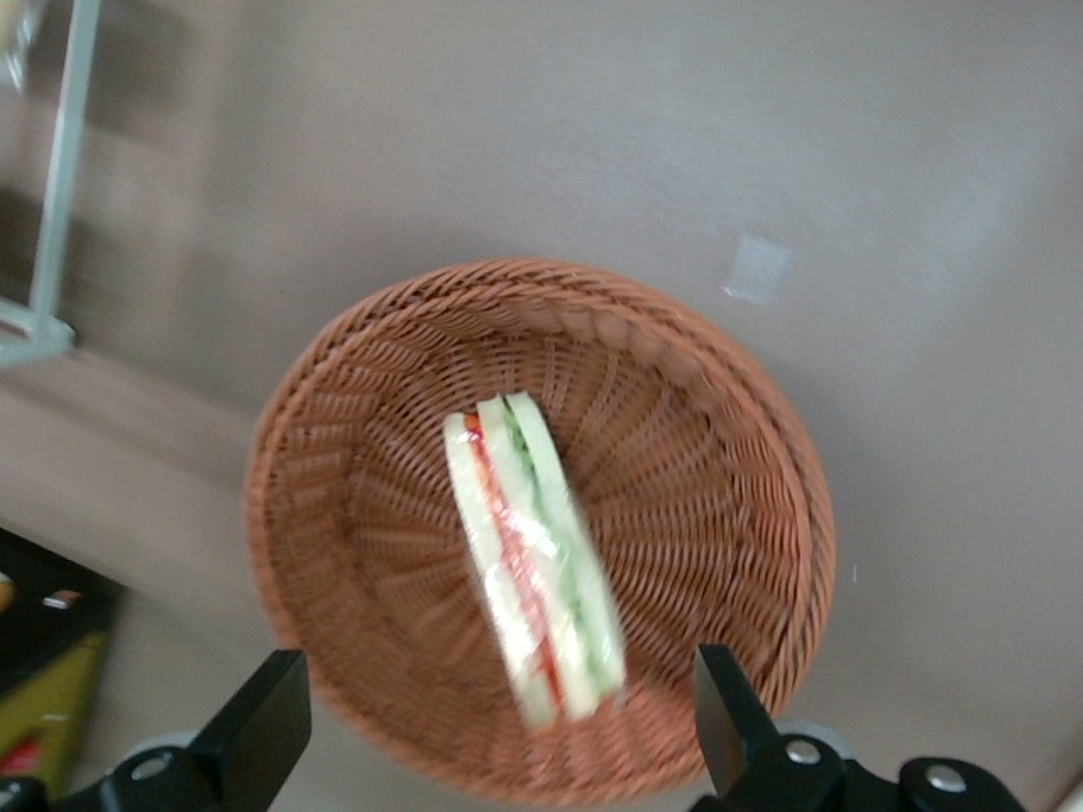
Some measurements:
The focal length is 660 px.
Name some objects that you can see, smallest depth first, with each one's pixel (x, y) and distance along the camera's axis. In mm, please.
wrapped sandwich: [550, 606]; 288 mm
brown wicker basket: [703, 491]; 340 mm
light blue metal rack: [32, 330]; 374 mm
black and yellow box: [56, 614]; 404 mm

